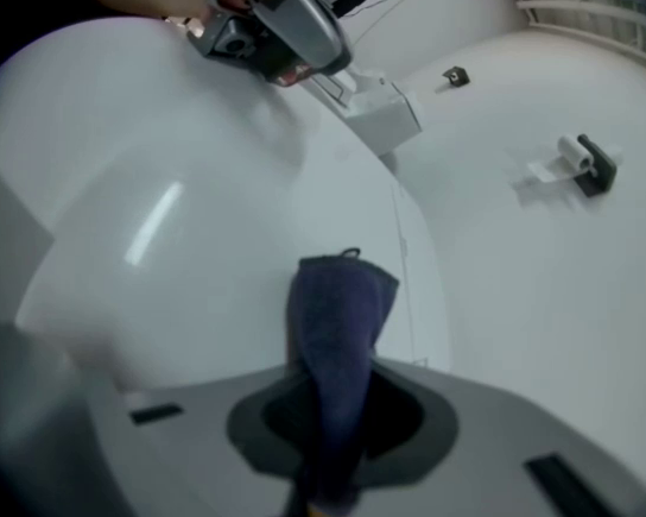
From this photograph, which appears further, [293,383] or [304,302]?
[304,302]

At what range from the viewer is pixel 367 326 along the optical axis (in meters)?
0.09

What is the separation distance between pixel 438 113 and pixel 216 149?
1298 mm

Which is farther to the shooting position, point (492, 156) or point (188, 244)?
point (492, 156)

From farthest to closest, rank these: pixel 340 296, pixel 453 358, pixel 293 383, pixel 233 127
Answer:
pixel 453 358
pixel 233 127
pixel 340 296
pixel 293 383

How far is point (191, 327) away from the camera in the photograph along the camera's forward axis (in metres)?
0.07

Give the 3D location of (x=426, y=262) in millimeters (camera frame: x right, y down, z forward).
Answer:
(204, 5, 320)

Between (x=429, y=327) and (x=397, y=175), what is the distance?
809 mm

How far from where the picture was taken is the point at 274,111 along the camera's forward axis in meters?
0.15

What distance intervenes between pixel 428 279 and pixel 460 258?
0.844 ft

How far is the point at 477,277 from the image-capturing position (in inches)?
14.97

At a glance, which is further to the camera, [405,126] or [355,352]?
[405,126]

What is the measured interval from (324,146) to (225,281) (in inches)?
7.15

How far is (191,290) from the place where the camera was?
0.07m

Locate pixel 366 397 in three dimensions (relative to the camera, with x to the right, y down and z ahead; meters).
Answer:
(0.020, 0.068, 0.072)

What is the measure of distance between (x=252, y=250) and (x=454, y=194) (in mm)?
711

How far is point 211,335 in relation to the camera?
7.3 centimetres

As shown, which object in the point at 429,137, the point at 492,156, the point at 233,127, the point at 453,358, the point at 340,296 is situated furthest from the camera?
the point at 429,137

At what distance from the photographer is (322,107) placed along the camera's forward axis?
226 mm

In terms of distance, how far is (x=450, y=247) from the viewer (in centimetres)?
47.8

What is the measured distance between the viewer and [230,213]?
0.10m

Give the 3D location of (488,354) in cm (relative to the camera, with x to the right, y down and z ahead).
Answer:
(38.3, 22.3, 28.3)

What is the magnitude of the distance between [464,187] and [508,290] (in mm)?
403
